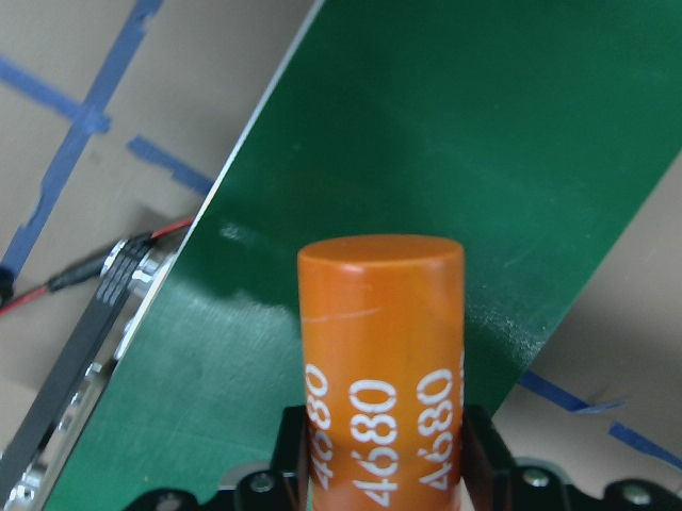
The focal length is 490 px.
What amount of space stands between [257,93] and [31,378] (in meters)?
0.195

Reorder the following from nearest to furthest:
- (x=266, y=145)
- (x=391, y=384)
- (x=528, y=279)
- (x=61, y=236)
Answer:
(x=391, y=384), (x=266, y=145), (x=528, y=279), (x=61, y=236)

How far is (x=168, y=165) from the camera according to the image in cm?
24.6

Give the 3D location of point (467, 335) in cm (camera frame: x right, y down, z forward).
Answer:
(5.1, 3.2, 20.3)

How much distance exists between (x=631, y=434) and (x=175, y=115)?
0.330 m

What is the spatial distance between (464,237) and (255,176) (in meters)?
0.084

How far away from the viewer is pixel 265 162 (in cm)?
18.0

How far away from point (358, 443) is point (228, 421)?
0.299 feet

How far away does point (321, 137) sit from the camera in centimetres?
18.0

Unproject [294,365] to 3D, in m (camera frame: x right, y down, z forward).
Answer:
(-0.020, 0.044, 0.200)

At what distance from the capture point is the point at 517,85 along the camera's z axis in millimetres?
182

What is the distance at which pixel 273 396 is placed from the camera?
20.3 centimetres

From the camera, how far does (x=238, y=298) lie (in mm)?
191

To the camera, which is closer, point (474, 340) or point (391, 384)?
point (391, 384)

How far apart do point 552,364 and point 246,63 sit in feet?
0.788

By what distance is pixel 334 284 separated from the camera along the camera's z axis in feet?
0.404

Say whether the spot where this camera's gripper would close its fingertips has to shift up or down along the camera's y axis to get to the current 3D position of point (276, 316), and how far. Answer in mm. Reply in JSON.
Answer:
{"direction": "up", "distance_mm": 34}

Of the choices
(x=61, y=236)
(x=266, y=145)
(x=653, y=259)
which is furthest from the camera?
(x=653, y=259)

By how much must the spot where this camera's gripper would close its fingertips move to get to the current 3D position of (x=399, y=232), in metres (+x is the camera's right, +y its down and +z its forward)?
(0.009, -0.067, 0.030)

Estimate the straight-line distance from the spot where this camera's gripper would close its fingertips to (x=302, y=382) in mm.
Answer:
52

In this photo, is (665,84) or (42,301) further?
(42,301)

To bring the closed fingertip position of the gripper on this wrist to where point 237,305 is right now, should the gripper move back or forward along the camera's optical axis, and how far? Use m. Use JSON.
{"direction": "forward", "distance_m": 0.032}

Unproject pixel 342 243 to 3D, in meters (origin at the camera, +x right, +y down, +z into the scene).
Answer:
(0.000, -0.004, 0.146)

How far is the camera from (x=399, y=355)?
0.405 ft

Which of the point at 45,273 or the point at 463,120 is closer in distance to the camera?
the point at 463,120

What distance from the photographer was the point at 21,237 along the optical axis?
0.811 ft

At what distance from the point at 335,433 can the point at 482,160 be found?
0.375 feet
